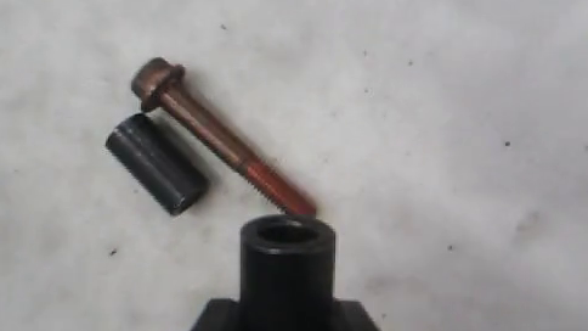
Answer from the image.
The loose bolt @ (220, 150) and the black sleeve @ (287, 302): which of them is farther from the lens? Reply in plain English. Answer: the loose bolt
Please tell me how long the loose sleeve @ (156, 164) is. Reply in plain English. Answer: 3.4 cm end to end.
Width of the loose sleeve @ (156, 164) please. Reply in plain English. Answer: Best guess: 1.7 cm.
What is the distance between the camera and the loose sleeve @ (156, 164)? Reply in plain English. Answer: About 18.7 cm from the camera.
